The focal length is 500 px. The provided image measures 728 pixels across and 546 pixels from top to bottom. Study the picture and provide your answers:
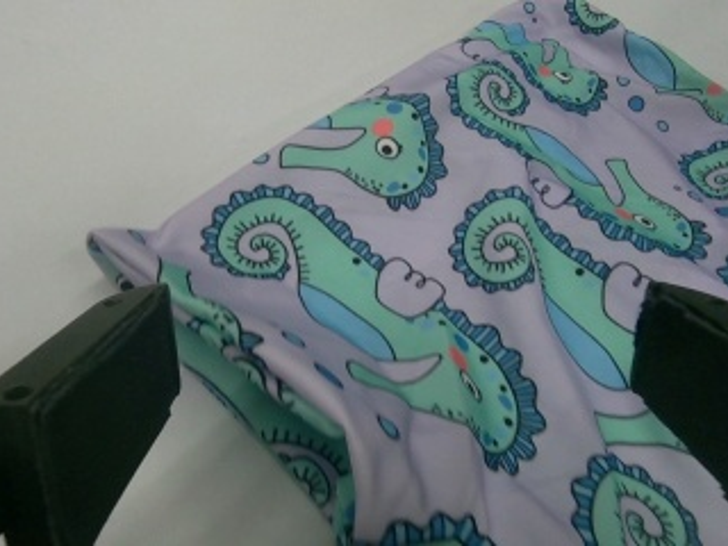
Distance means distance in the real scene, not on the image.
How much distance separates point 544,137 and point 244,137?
0.127m

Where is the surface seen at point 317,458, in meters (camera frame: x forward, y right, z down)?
(0.128, -0.012, 0.048)

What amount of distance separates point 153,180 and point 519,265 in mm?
132

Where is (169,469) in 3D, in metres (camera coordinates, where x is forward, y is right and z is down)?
(0.126, -0.050, 0.051)

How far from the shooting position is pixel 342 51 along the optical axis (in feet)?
0.781

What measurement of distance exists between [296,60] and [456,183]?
0.335 feet

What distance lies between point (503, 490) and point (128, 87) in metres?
0.201

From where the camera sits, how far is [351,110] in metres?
0.191

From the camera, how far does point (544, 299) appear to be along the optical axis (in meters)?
0.164

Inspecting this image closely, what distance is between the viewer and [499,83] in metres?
0.209

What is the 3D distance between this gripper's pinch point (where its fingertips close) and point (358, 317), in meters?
0.039

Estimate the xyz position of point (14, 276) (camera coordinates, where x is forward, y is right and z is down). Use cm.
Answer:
(14.8, -10.7, 0.1)

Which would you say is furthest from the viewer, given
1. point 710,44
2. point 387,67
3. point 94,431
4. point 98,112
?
point 710,44

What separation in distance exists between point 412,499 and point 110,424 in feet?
0.197

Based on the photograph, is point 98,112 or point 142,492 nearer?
point 142,492

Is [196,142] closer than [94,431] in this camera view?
No

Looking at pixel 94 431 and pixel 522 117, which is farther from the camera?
pixel 522 117

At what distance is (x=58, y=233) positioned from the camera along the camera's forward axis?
6.24 inches

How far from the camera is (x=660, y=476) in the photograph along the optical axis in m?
0.140

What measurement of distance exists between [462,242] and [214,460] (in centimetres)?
10.5

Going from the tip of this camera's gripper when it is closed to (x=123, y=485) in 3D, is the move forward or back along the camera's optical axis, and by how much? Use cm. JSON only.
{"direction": "back", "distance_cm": 4.1}

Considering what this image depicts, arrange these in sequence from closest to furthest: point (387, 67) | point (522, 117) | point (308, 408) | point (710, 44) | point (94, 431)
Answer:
point (94, 431), point (308, 408), point (522, 117), point (387, 67), point (710, 44)

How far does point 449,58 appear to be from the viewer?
0.229m

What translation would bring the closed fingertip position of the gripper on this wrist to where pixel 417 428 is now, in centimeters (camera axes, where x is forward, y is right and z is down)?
(0.3, 0.6, 2.9)

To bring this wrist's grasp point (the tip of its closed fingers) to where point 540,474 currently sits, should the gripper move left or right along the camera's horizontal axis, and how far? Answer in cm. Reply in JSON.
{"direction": "right", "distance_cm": 3.8}

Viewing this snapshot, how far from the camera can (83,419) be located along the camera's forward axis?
6.3cm

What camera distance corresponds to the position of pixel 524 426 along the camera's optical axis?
13.7cm
